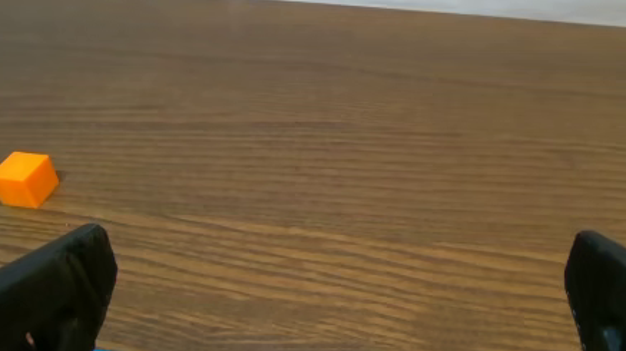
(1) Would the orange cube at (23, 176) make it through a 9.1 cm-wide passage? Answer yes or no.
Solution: yes
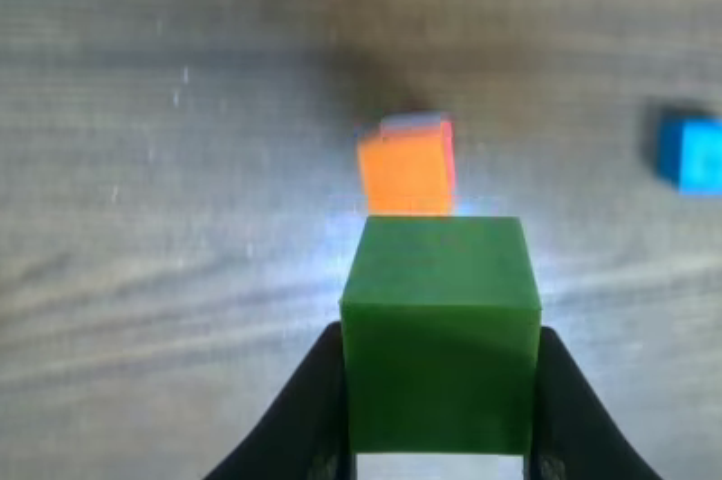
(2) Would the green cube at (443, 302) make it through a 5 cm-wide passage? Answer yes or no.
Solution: yes
